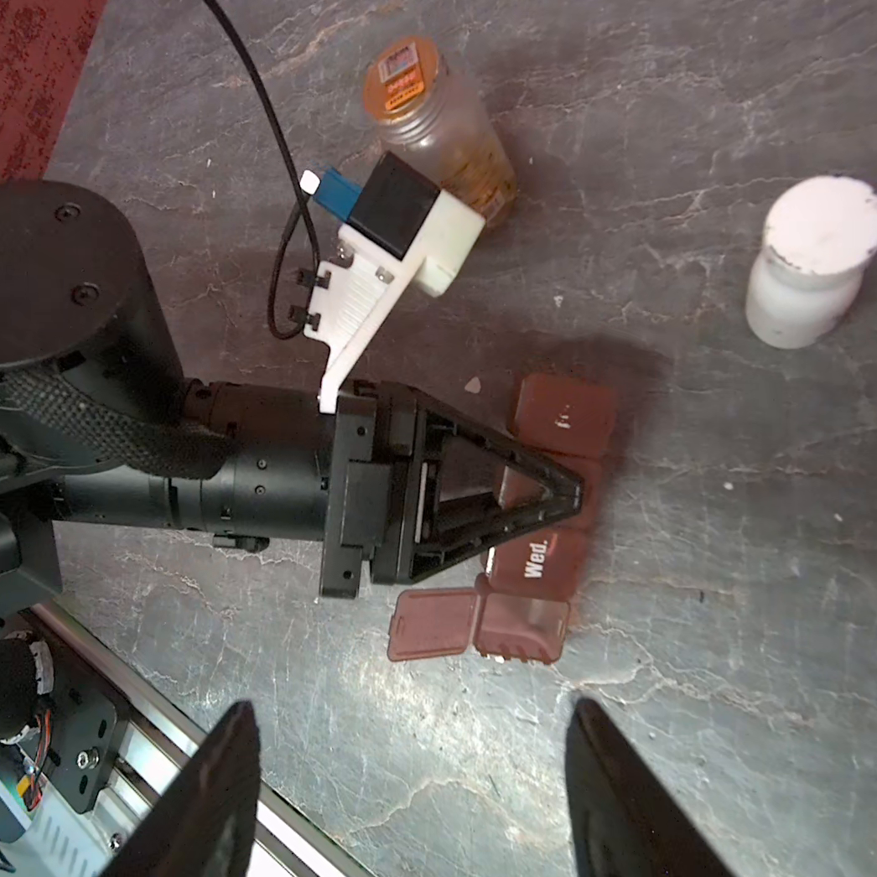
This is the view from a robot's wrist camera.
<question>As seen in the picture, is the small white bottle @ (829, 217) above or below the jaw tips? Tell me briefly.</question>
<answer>The small white bottle @ (829, 217) appears above the jaw tips in the picture.</answer>
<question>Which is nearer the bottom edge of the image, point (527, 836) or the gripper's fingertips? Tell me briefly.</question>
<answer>Point (527, 836) is nearer the bottom of the image than the gripper's fingertips.</answer>
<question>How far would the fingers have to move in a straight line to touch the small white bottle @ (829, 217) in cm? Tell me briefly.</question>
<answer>Around 19.2 cm, I'd say.</answer>
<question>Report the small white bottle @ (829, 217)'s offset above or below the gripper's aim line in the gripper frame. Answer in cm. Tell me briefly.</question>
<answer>The gripper should go 5.9 cm up.</answer>
